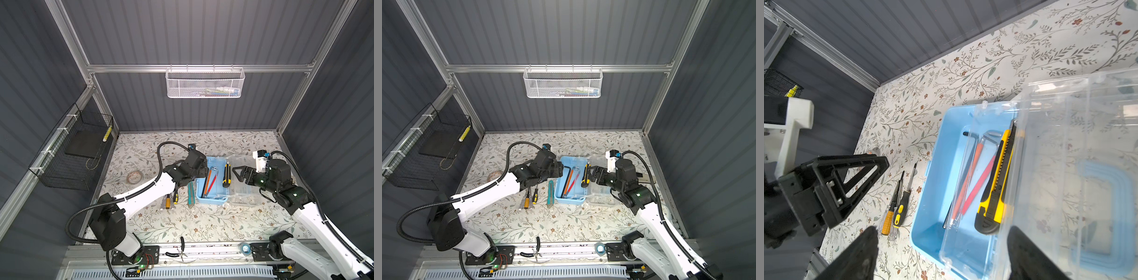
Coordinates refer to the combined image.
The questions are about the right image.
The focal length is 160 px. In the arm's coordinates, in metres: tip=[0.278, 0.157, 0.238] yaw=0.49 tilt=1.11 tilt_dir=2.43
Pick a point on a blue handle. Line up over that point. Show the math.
Blue handle: pixel (1107, 215)
Going straight down, the gripper lands at: (1027, 239)
Gap right in the image ≈ 0.105 m
Gap up in the image ≈ 0.025 m
Image right, in the arm's axes = (cos(yaw), sin(yaw)) = (cos(0.49), sin(0.49)) = (0.882, 0.471)
Image up, in the arm's axes = (-sin(yaw), cos(yaw)) = (-0.471, 0.882)
Move = gap right × image right + gap up × image up = 0.105 × (0.882, 0.471) + 0.025 × (-0.471, 0.882) = (0.081, 0.072) m
New position = tip + move = (0.278, 0.157) + (0.081, 0.072) = (0.359, 0.229) m
Length of the move = √(0.081² + 0.072²) = 0.108 m
Lined up before the move (within 0.02 m)? 0.108 ≥ 0.02, so no
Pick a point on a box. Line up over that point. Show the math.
Box: pixel (932, 176)
Going straight down, the gripper lands at: (1027, 239)
Gap right in the image ≈ -0.143 m
Gap up in the image ≈ 0.108 m
Image right, in the arm's axes = (cos(yaw), sin(yaw)) = (cos(0.49), sin(0.49)) = (0.882, 0.471)
Image up, in the arm's axes = (-sin(yaw), cos(yaw)) = (-0.471, 0.882)
Move = gap right × image right + gap up × image up = -0.143 × (0.882, 0.471) + 0.108 × (-0.471, 0.882) = (-0.177, 0.028) m
New position = tip + move = (0.278, 0.157) + (-0.177, 0.028) = (0.101, 0.185) m
Length of the move = √((-0.177)² + 0.028²) = 0.179 m
Lined up before the move (within 0.02 m)? 0.179 ≥ 0.02, so no
